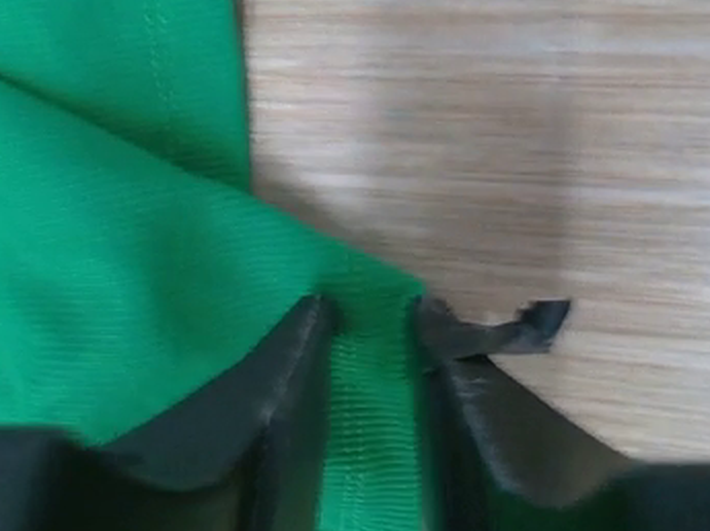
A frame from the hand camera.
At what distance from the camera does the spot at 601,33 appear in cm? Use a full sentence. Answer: From the lens, the spot at 601,33 is about 12.9 centimeters away.
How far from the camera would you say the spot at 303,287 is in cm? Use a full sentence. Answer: The distance between the lens and the spot at 303,287 is 15.6 centimeters.
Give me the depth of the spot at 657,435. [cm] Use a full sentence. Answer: The camera is separated from the spot at 657,435 by 14.6 centimeters.
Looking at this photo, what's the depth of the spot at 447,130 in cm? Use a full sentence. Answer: The depth of the spot at 447,130 is 14.2 centimeters.
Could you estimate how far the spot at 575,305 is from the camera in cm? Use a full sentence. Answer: The camera sees the spot at 575,305 at a depth of 14.4 centimeters.
